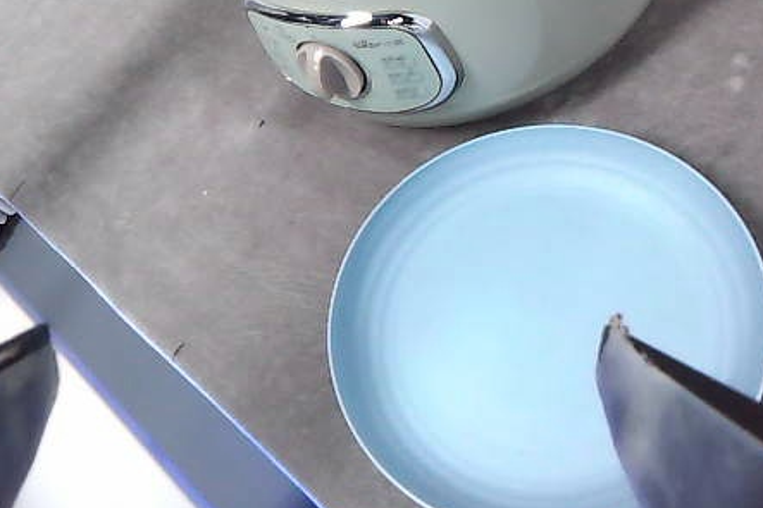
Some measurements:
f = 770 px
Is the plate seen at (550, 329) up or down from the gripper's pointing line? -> down
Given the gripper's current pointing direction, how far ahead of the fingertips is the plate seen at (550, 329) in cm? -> about 20.7 centimetres
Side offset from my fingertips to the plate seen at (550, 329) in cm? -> 10.5 centimetres right
